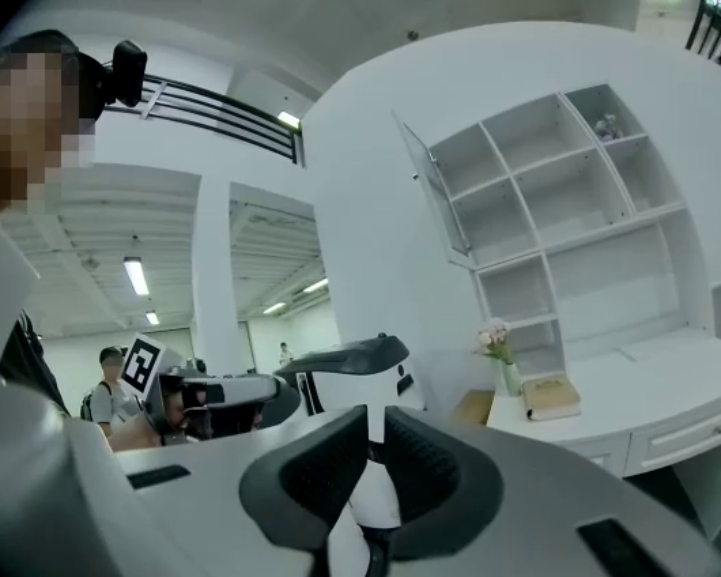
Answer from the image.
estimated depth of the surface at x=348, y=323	1697 millimetres.
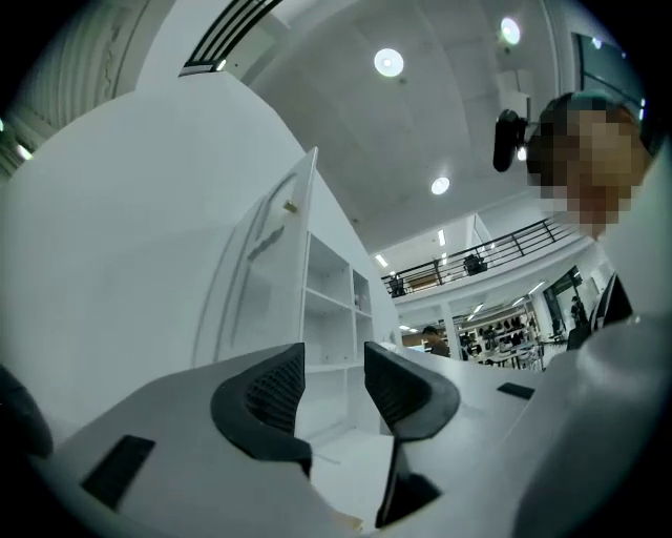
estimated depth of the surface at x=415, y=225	6154 millimetres.
